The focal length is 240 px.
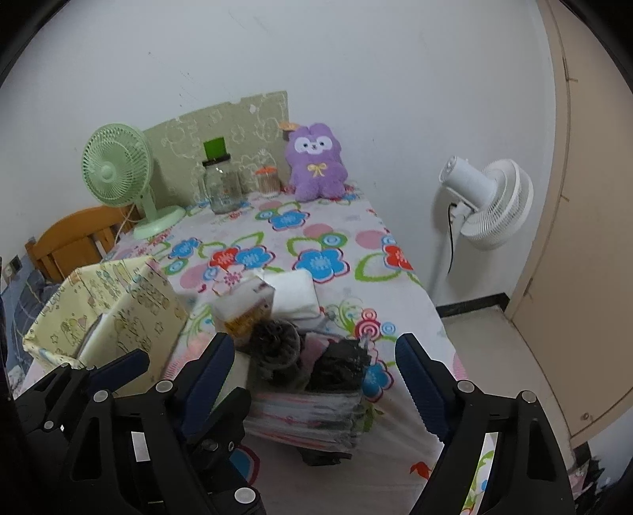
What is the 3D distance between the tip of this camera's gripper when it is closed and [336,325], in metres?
0.130

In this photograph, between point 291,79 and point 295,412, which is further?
point 291,79

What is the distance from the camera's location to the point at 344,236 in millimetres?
407

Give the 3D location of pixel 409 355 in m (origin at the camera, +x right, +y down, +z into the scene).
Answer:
(0.041, 0.036, 0.096)

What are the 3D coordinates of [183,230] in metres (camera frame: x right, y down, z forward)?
(-0.313, -0.098, 0.519)

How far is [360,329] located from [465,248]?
84.7 centimetres

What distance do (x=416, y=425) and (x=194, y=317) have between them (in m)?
0.278

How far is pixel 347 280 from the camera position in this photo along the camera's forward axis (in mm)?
314

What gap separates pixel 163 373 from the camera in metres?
0.216

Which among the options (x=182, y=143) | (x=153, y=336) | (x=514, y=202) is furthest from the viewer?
(x=182, y=143)

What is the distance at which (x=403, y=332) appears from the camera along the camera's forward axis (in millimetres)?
237

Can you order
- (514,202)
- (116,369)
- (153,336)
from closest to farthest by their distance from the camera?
(116,369) < (153,336) < (514,202)

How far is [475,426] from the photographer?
0.157 feet

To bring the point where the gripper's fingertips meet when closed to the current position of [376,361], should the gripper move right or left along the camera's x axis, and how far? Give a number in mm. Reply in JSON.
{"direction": "right", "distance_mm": 57}

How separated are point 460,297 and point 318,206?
2.942ft

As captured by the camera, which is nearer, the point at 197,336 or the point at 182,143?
the point at 197,336

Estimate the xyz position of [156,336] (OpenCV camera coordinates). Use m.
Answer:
(-0.167, 0.069, 0.213)

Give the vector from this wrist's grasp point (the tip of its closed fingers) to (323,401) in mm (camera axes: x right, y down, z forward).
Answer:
(5, 46, 11)

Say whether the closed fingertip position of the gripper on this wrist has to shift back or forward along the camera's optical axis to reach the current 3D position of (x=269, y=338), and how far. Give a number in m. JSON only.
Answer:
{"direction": "forward", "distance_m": 0.050}

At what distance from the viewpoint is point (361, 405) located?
0.140 metres

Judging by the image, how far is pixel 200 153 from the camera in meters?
0.590

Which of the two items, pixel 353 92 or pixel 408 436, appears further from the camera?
pixel 353 92

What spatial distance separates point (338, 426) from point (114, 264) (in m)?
0.304

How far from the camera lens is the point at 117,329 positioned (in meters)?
0.159

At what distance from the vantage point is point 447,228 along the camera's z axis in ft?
2.584

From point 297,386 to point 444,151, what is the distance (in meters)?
0.768

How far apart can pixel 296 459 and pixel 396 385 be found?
0.348 feet
